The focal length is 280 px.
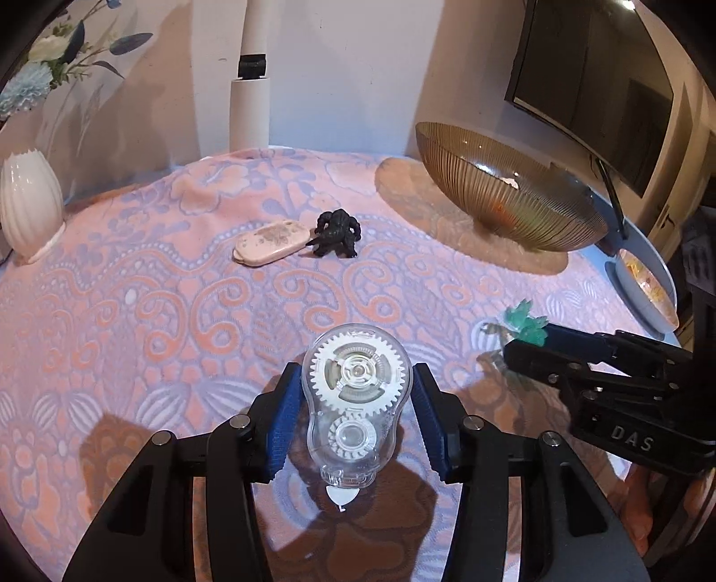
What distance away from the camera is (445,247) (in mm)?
225

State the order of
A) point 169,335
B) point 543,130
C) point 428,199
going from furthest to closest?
point 543,130, point 428,199, point 169,335

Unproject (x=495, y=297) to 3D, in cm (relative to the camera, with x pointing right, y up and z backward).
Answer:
(10.8, 0.2, -19.2)

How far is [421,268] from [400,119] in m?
0.31

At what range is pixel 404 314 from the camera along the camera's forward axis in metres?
0.17

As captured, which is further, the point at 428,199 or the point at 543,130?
the point at 543,130

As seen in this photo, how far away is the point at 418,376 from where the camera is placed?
0.351ft

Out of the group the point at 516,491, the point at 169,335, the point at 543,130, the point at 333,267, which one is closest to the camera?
the point at 516,491

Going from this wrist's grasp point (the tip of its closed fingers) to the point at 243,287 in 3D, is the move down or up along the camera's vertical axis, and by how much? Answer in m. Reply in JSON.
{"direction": "up", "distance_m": 0.042}

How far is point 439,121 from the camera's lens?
37.8 cm

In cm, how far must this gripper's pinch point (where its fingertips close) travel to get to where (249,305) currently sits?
7.3

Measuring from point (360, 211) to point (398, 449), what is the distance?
198mm

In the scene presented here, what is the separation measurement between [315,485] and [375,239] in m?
0.18

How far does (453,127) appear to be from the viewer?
1.058ft

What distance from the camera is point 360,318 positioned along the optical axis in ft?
0.52

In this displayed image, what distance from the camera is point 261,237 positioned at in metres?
0.18

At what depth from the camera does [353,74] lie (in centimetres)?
29.1

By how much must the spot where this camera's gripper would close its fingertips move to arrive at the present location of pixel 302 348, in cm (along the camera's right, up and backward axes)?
(-2.7, 0.9, -0.9)

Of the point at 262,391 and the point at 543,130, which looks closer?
the point at 262,391

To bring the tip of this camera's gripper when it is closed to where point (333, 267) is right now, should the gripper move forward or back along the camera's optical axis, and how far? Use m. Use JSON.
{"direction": "forward", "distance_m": 0.055}

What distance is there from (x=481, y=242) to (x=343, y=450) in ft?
0.73

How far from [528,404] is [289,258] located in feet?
0.60

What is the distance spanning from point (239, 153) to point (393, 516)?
34.2 cm

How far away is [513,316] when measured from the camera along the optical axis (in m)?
0.17

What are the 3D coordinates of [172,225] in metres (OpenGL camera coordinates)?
(-0.157, 0.063, -0.193)

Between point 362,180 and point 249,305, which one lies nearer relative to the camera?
point 249,305

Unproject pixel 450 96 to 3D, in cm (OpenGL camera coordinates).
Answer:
(15.8, 33.4, -34.4)
